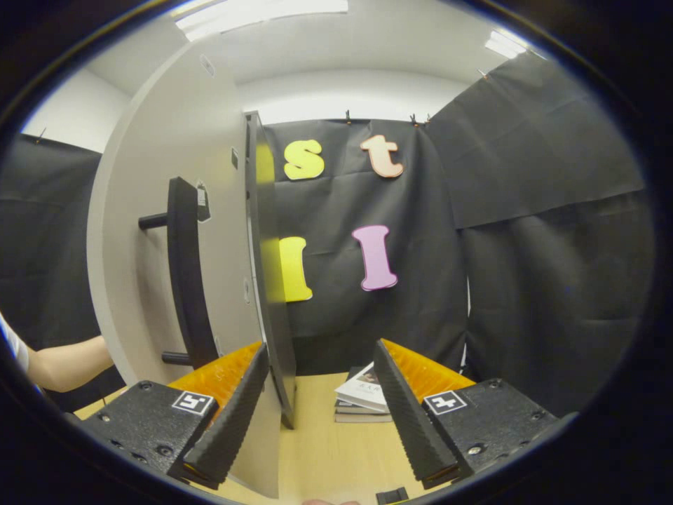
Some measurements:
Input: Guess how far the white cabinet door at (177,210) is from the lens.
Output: 8.8 centimetres
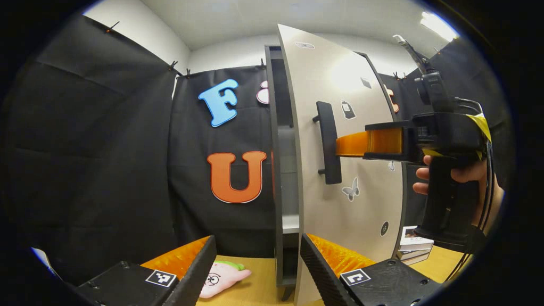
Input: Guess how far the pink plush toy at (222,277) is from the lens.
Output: 40.2 centimetres
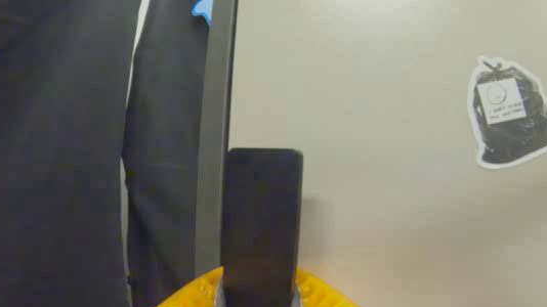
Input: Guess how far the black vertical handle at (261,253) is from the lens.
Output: 11.3 centimetres
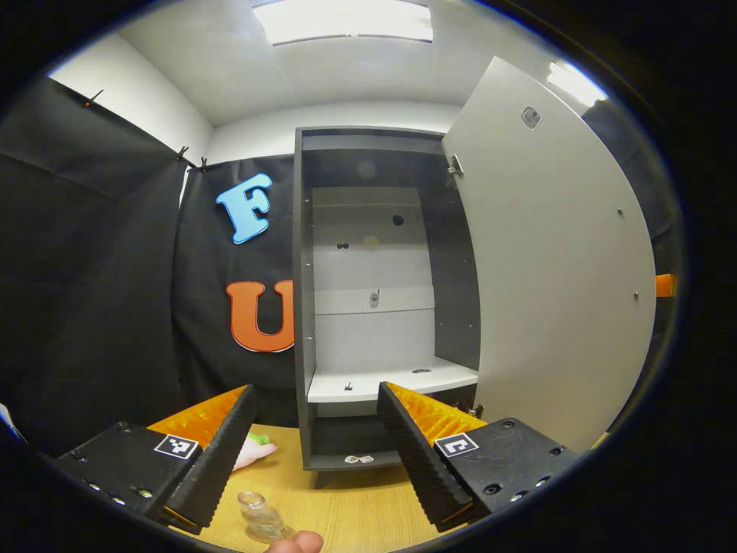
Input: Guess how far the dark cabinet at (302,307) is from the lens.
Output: 39.3 centimetres
